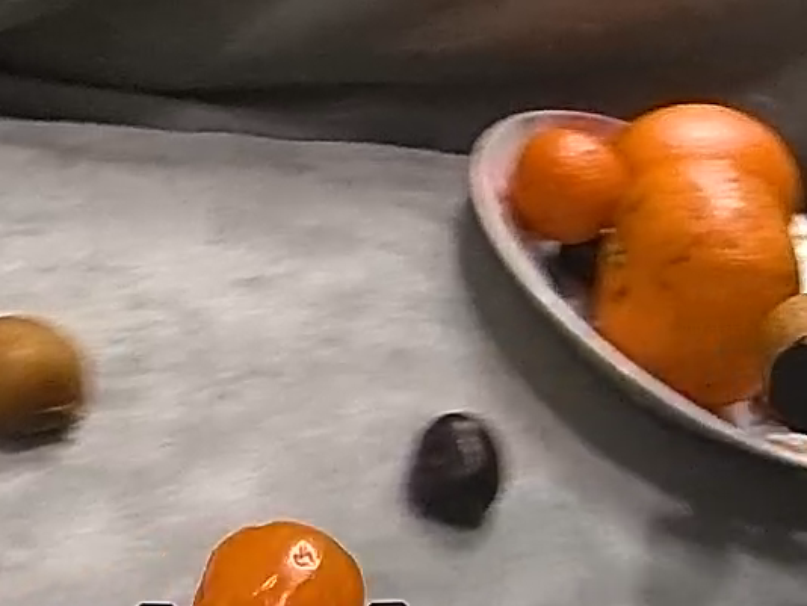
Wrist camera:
> Picture this frame reflected across its vertical center line. On which side of the brown kiwi, right or left, does the small dark fruit at pixel x=457, y=466 land?
Left
> To shift the view from the brown kiwi toward the small dark fruit at pixel x=457, y=466, should the camera pan left or right?
Right
